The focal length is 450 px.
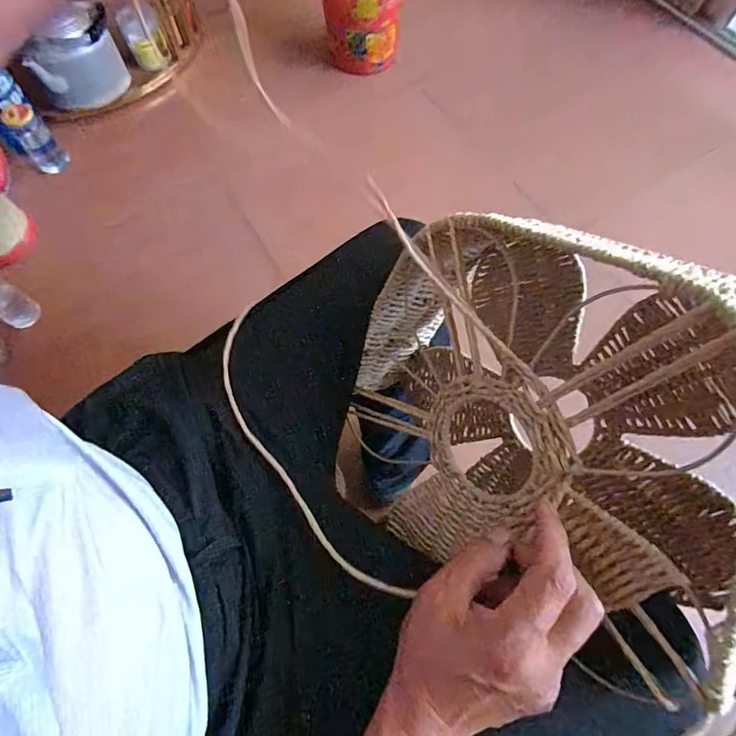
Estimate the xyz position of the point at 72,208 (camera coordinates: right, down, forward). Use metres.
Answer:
(-0.752, -0.412, 1.095)

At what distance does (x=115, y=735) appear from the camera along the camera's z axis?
0.247m

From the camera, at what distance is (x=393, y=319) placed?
1.526 ft

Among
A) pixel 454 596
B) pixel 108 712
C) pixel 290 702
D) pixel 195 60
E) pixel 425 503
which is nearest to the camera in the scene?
pixel 108 712

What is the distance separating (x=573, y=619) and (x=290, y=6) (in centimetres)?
133.4

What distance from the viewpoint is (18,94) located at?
940 mm

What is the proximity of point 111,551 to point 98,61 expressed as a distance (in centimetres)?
118.3

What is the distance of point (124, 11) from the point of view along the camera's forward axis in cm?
102.6

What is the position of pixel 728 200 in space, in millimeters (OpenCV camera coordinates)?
(1014, -483, 1277)

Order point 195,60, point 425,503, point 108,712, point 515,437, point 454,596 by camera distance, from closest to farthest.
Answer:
point 108,712 < point 454,596 < point 425,503 < point 515,437 < point 195,60

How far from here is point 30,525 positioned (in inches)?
9.87

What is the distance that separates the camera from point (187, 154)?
1.215 m

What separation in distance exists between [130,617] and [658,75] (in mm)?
1784

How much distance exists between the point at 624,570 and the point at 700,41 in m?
1.613

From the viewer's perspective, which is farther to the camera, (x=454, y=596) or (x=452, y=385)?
(x=452, y=385)

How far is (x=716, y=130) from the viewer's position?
126.5 centimetres

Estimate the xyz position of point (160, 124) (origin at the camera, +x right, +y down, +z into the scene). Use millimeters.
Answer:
(-572, -676, 1176)

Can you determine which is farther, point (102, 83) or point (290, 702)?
point (102, 83)

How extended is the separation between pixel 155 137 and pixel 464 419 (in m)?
1.192

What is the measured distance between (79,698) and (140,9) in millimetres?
1385

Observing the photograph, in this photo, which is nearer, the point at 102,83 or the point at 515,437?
the point at 515,437

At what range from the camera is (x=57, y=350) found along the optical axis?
0.998m

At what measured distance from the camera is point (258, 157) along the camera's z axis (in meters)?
1.304
